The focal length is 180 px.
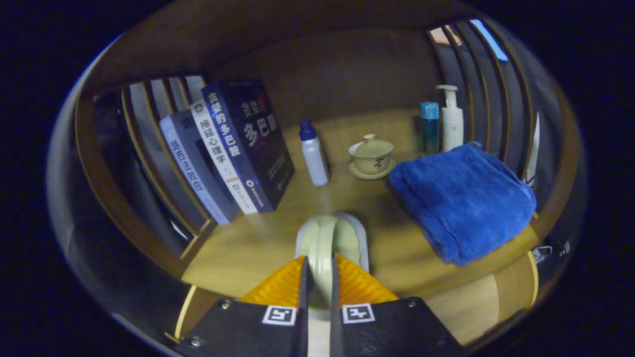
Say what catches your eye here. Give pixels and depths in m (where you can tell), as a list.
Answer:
- folded blue towel (463, 200): 0.153 m
- wooden counter (249, 248): 0.244 m
- saucer (365, 176): 0.325 m
- pale green dish (329, 248)
- white bottle (314, 154): 0.320 m

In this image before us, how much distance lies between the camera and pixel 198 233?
10.59 inches

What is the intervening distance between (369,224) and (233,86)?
320 millimetres

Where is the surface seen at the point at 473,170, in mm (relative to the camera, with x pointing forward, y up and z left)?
(187, 17, -214)

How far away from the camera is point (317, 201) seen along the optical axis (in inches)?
12.49

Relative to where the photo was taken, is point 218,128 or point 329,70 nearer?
point 218,128

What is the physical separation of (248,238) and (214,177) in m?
0.137

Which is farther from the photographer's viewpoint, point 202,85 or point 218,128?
point 202,85

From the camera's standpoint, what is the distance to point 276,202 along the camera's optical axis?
32.9 cm

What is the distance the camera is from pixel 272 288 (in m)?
0.082

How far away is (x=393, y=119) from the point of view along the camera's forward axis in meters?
0.367

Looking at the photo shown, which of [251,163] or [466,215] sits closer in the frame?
[466,215]

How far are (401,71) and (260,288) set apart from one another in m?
0.455

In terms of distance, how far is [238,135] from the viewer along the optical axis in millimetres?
247

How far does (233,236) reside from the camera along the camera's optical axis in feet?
0.915

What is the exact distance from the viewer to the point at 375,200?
282mm

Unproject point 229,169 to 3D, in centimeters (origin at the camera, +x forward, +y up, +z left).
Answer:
(28.0, 1.8, 14.5)

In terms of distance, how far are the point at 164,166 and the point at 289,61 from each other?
337mm
